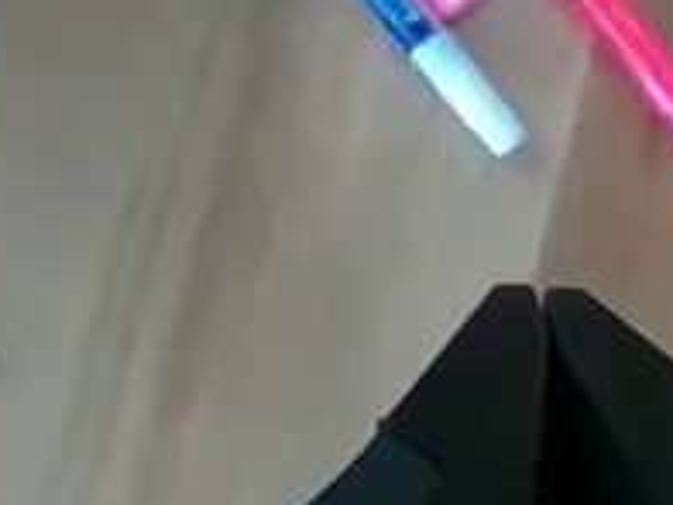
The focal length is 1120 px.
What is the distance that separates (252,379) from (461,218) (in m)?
0.06

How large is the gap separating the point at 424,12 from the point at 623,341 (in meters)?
0.15

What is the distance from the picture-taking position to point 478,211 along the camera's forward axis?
24.1cm

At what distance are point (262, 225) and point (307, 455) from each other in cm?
4.9

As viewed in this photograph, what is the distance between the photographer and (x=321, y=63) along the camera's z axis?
24.2 cm

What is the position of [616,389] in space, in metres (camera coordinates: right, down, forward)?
(0.021, 0.010, 0.082)

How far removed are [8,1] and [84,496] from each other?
4.07 inches

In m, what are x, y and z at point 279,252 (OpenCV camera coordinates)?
(-0.011, 0.000, 0.239)

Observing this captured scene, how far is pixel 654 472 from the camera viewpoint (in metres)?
0.07

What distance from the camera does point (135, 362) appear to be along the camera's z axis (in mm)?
236

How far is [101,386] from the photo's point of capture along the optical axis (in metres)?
0.23

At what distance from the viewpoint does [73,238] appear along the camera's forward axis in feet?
0.78

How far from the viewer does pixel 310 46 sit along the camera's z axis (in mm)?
242

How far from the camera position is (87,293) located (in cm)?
23.6

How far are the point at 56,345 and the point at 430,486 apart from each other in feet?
0.59

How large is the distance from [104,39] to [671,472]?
0.19m

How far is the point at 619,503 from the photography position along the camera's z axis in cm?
7.6

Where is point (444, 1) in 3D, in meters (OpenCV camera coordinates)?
(0.023, -0.053, 0.231)
